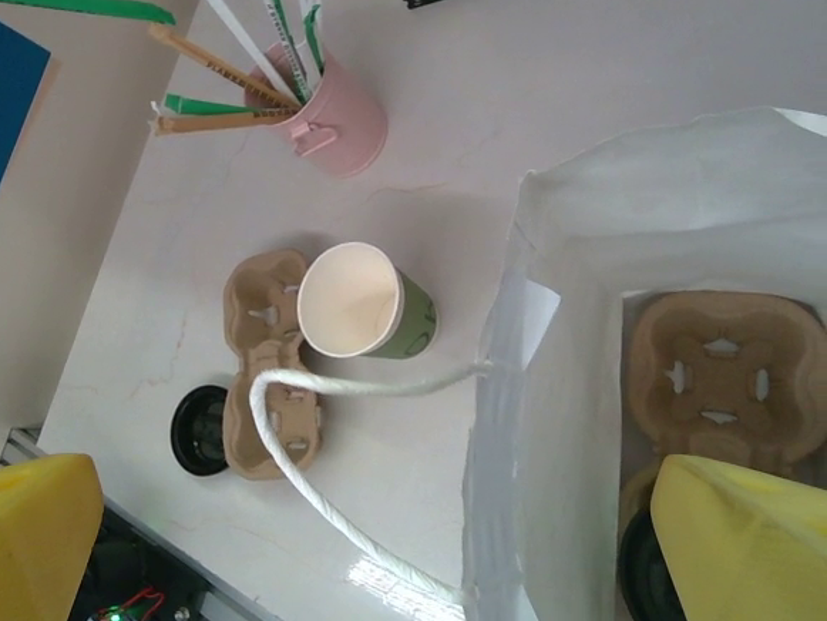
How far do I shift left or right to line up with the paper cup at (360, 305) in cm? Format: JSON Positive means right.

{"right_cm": -1.2}

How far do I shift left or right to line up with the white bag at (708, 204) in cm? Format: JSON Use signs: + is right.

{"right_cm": 12.8}

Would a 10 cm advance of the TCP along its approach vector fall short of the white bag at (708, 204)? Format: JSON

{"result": true}

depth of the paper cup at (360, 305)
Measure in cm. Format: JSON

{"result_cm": 49.6}

